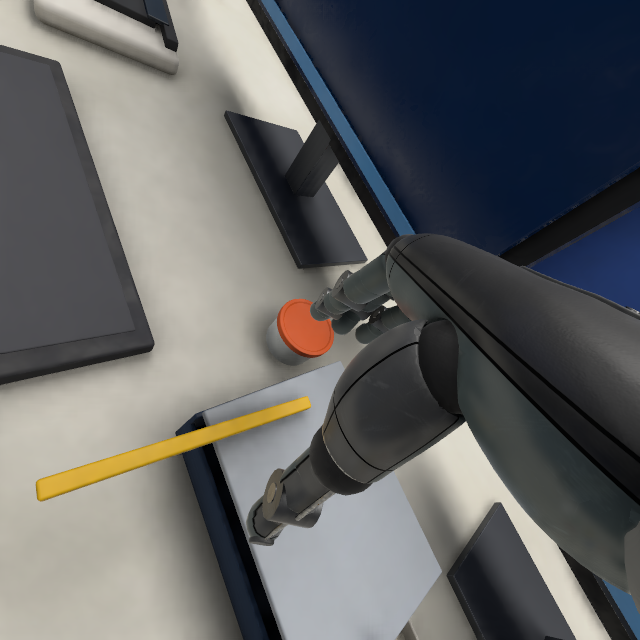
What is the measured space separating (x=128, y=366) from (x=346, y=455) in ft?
1.035

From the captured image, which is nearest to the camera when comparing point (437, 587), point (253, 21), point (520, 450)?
point (520, 450)

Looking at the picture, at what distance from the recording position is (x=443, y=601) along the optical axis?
0.416 metres

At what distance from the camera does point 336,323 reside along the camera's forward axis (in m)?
0.241

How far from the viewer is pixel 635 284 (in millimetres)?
2228

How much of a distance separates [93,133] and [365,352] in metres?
0.549

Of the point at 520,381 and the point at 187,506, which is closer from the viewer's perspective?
the point at 520,381

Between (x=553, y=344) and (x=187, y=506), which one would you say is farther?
(x=187, y=506)

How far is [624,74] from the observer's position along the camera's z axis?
0.885ft

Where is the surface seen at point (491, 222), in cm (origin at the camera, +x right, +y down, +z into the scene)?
(19.2, -10.9, 36.2)

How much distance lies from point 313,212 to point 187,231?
25.9 cm

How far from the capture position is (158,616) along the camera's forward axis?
10.48 inches

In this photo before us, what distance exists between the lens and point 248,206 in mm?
555

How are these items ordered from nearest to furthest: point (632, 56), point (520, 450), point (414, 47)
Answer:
point (520, 450)
point (632, 56)
point (414, 47)

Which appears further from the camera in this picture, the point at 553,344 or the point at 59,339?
the point at 59,339

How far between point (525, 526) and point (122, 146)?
89.8 cm

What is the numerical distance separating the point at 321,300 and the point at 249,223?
0.371 metres

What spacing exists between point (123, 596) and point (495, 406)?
0.343 m

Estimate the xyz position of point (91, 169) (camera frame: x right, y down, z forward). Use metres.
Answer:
(-0.280, -0.184, 0.396)

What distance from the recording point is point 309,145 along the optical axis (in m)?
0.570

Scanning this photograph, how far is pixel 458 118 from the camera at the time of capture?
0.368 metres

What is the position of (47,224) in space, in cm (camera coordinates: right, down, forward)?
(-28.3, -9.9, 33.6)

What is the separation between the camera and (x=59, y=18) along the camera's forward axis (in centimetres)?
48.3
